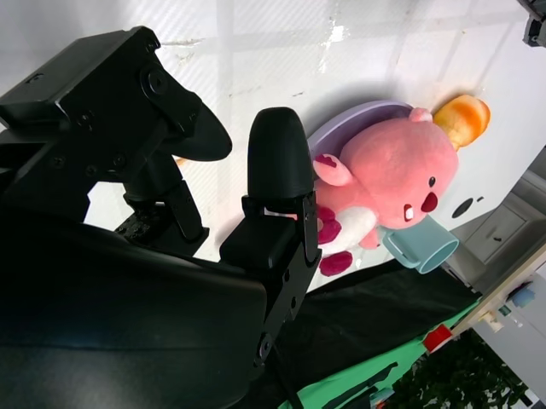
Report the depth value at the doll located at column 389, row 175.
A: 0.07 m
B: 0.19 m
C: 0.30 m
D: 0.12 m
Answer: C
Report the depth value at the plate located at column 350, row 123.
A: 0.70 m
B: 0.48 m
C: 1.03 m
D: 0.32 m
Answer: D
Report the depth value at the spot at pixel column 474, row 251.
A: 1.01 m
B: 1.97 m
Answer: B
Report the depth value at the spot at pixel column 443, row 309.
A: 0.62 m
B: 0.37 m
C: 1.04 m
Answer: C
Report the depth value at the spot at pixel column 91, row 75.
A: 0.03 m
B: 0.07 m
C: 0.16 m
D: 0.34 m
Answer: B
Report the depth value at the spot at pixel column 213, row 217.
A: 0.16 m
B: 0.07 m
C: 0.75 m
D: 0.35 m
Answer: D
Report the depth value at the spot at pixel column 218, row 309.
A: 0.24 m
B: 0.08 m
C: 0.42 m
D: 0.13 m
Answer: B
